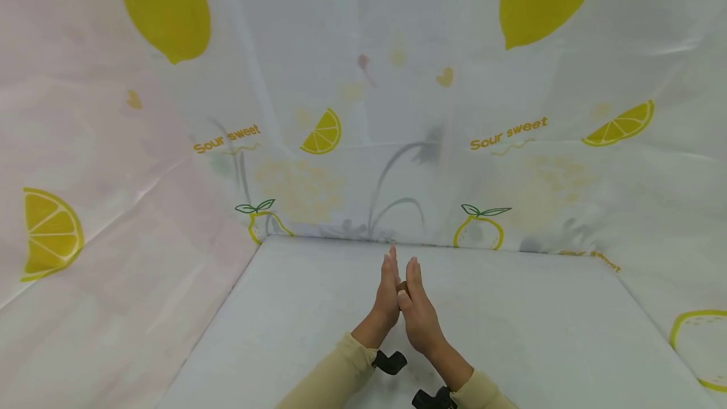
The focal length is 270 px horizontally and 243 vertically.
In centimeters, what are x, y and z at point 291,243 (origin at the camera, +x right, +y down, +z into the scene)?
(-24.2, 13.1, 81.6)

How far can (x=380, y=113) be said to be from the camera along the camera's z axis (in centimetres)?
52.5

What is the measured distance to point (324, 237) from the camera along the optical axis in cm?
83.4

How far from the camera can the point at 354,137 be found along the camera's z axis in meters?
0.560

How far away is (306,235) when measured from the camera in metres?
0.816

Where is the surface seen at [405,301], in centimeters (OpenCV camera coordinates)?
(5.4, 16.6, 41.1)

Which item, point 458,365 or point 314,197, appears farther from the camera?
point 314,197

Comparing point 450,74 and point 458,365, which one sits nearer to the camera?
point 458,365

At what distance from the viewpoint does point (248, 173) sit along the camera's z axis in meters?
0.672

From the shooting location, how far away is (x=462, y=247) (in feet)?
2.514

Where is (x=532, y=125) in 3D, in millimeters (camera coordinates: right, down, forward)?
(327, -176, 540)

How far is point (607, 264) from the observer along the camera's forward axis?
686 mm

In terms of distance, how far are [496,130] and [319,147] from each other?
1.218 ft

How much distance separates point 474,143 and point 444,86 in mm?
136

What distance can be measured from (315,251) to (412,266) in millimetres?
381

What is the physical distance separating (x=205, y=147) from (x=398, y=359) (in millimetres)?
621

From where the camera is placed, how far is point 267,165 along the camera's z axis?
642 millimetres

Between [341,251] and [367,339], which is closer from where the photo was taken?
[367,339]

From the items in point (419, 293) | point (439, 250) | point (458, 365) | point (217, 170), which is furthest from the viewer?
point (439, 250)

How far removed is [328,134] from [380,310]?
0.393 meters

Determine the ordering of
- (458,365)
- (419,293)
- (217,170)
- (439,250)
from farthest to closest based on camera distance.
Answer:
(439,250) > (217,170) > (419,293) > (458,365)

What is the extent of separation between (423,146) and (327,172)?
0.227m

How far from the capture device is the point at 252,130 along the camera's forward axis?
0.584 metres
